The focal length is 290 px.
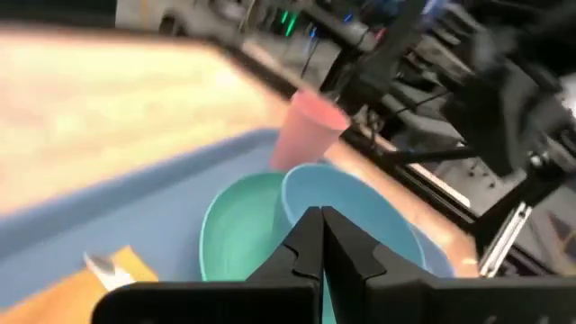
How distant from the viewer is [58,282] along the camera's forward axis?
0.650ft

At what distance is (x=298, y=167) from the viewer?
11.39 inches

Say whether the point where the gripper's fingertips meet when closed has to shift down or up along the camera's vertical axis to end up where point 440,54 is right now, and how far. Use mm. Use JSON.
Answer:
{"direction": "up", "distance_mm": 107}

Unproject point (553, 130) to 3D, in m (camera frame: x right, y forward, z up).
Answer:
(0.218, 0.239, 0.029)

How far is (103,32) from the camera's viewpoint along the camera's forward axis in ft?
1.63

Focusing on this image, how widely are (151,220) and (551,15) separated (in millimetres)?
371

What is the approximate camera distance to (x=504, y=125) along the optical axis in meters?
0.20

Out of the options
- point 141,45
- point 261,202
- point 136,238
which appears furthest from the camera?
point 141,45

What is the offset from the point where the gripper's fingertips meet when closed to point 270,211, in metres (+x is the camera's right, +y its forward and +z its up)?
(-0.032, 0.219, -0.032)

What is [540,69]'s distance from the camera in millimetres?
224

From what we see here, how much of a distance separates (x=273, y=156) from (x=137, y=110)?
19.3 centimetres

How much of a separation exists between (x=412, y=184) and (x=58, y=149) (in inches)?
22.33

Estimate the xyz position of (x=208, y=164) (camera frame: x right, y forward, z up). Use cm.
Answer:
(-9.9, 35.3, 0.1)

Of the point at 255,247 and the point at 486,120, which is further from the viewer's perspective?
the point at 255,247

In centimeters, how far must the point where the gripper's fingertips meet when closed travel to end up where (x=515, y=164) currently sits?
16.2

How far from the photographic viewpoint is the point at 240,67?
0.69 m

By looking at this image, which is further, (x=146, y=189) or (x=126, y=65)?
(x=126, y=65)

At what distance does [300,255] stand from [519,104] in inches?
9.10

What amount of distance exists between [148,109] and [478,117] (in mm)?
384

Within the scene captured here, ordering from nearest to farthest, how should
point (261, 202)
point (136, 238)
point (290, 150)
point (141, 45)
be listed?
1. point (136, 238)
2. point (261, 202)
3. point (290, 150)
4. point (141, 45)

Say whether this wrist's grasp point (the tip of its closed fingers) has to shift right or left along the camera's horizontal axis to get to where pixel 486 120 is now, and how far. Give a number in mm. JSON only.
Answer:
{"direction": "right", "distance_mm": 132}

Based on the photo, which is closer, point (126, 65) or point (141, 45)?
point (126, 65)

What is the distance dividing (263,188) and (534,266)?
552mm

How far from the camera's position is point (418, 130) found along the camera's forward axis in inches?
31.33

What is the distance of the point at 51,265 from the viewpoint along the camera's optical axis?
0.667ft

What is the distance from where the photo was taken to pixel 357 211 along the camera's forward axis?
334 mm

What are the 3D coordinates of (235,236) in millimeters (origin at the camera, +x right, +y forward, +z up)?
(-53, 280, -68)
